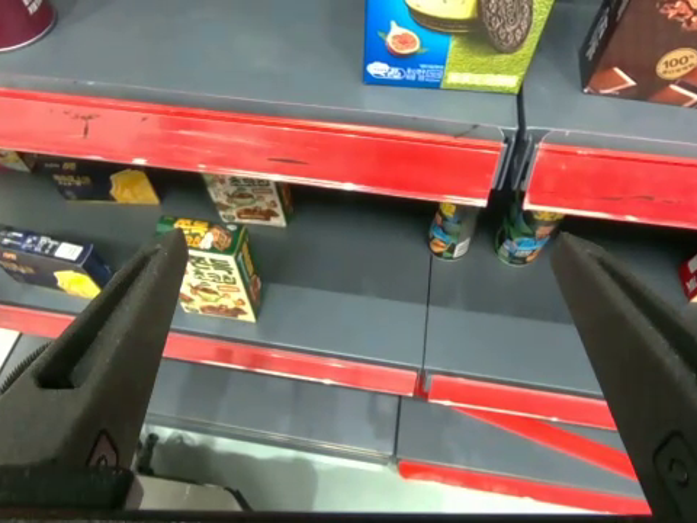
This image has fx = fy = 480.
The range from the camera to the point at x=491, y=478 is 0.880 metres.
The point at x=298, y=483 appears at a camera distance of 0.958 metres.
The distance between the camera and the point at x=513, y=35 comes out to 0.239 metres.
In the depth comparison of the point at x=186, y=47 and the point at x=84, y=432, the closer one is the point at x=84, y=432.
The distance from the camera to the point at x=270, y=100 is 0.266 metres.
